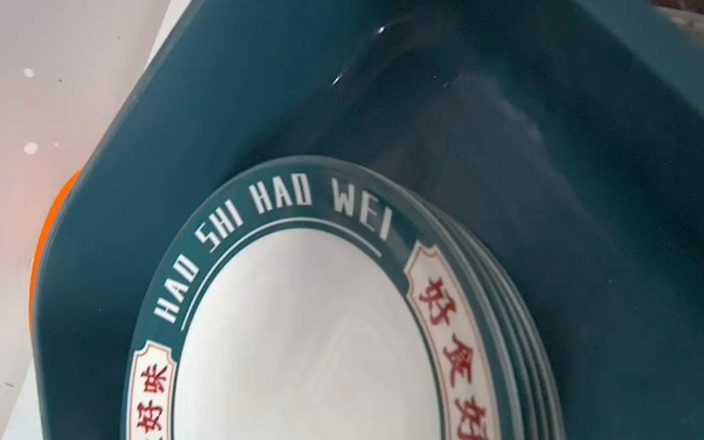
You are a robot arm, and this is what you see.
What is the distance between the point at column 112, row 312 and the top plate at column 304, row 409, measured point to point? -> 13.9 centimetres
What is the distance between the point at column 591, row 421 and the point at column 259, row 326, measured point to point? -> 11.9 centimetres
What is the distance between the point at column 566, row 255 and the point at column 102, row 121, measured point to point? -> 35.3 centimetres
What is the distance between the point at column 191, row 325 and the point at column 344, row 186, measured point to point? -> 9.6 centimetres
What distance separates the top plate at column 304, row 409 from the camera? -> 15.6 centimetres
